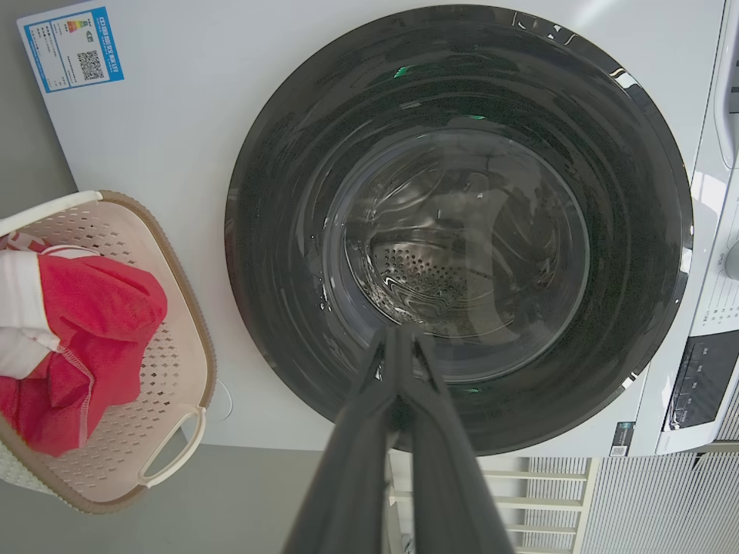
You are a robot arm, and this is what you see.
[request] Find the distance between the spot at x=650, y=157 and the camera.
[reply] By my estimate, the spot at x=650, y=157 is 28.7 cm from the camera.
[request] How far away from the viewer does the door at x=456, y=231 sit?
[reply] From the lens, the door at x=456, y=231 is about 40.4 cm away.
